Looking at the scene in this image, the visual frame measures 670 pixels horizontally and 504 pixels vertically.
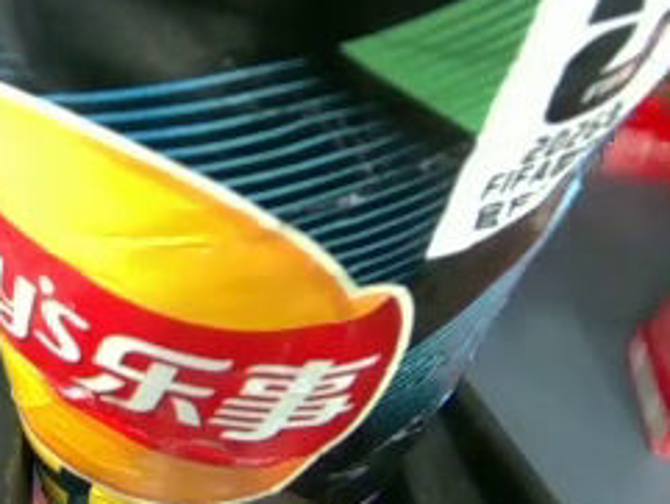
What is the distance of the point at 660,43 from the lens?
0.190ft

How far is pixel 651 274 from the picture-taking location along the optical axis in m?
0.405

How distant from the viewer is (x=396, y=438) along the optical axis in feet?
0.276

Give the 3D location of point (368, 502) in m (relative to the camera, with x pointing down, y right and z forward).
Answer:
(0.025, 0.003, 0.094)

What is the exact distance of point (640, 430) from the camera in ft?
1.173

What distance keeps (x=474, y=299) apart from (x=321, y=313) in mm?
14

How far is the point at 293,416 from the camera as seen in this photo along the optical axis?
0.237 ft

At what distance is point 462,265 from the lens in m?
0.065

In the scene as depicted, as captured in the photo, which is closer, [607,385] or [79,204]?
[79,204]

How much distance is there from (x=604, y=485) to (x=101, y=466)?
0.289 metres

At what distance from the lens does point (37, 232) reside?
0.192ft

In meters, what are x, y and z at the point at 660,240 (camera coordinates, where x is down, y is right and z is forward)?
(-0.004, 0.130, 0.417)

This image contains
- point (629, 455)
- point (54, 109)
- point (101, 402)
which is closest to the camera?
point (54, 109)

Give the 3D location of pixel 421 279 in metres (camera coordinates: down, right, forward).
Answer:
(0.002, 0.006, 0.064)

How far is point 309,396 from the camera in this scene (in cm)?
7.1

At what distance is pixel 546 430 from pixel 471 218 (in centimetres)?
30.1

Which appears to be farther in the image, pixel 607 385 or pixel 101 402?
pixel 607 385

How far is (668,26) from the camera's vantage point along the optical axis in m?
0.057

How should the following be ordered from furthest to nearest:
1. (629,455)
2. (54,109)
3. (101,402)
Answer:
1. (629,455)
2. (101,402)
3. (54,109)

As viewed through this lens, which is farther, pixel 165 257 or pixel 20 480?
pixel 20 480

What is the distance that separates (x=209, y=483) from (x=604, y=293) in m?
0.335
